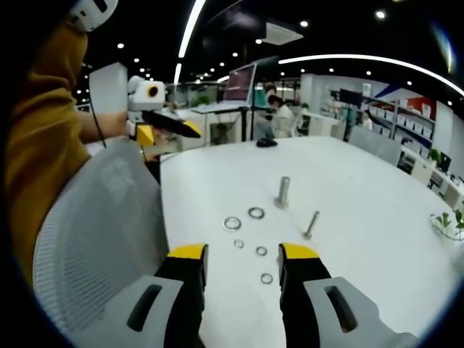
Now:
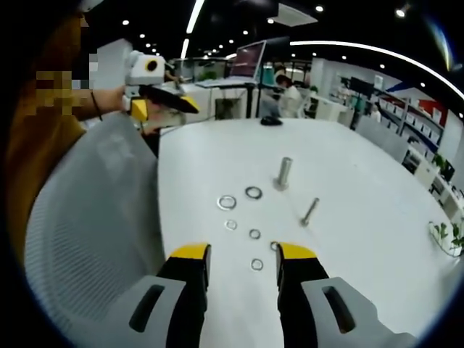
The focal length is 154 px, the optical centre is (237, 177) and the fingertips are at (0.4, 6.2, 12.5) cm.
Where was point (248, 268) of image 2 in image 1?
[258, 282]
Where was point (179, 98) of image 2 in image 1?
[181, 123]
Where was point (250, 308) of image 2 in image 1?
[259, 320]
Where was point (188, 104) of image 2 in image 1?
[189, 129]
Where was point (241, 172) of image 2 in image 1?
[242, 194]
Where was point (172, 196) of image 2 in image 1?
[178, 221]
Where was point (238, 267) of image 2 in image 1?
[248, 282]
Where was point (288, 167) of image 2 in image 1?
[287, 185]
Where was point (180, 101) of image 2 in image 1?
[182, 126]
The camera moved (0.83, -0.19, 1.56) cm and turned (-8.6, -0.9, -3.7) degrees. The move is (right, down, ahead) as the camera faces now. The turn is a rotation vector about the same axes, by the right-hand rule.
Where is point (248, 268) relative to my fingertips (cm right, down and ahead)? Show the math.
In image 1: (258, 282)
Lens distortion: too large to triangulate
Estimated depth: about 17.9 cm
Right of the camera: about 1.5 cm
Down from the camera: about 12.2 cm
From the fingertips = (right, down, depth) - fingertips = (1.5, 12.2, 17.9) - (0.4, 6.2, 12.5) = (1.1, 6.0, 5.4) cm
Would closing now pinch that exact spot? no
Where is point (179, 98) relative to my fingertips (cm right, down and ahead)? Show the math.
In image 1: (181, 123)
Lens distortion: too large to triangulate
Estimated depth: about 24.5 cm
Right of the camera: about -10.7 cm
Down from the camera: about -14.7 cm
From the fingertips = (right, down, depth) - fingertips = (-10.7, -14.7, 24.5) - (0.4, 6.2, 12.5) = (-11.1, -20.9, 12.0) cm
Would closing now pinch that exact spot? no
